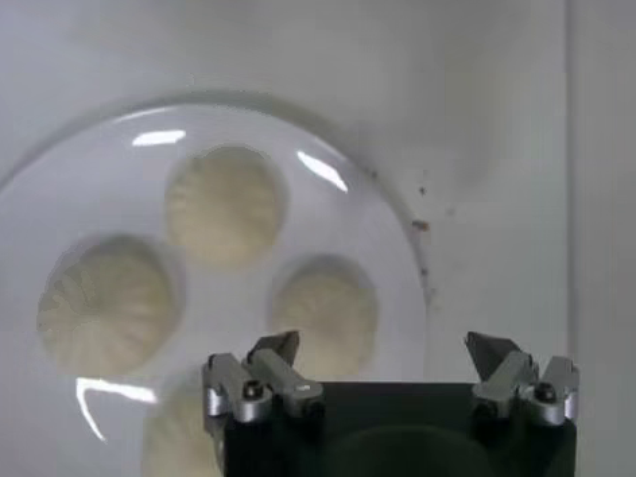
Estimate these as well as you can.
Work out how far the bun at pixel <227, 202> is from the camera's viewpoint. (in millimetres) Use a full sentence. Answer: The distance between the lens and the bun at pixel <227, 202> is 310 mm.
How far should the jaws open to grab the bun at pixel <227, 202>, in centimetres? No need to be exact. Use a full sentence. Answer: The real width of the bun at pixel <227, 202> is roughly 8 cm.
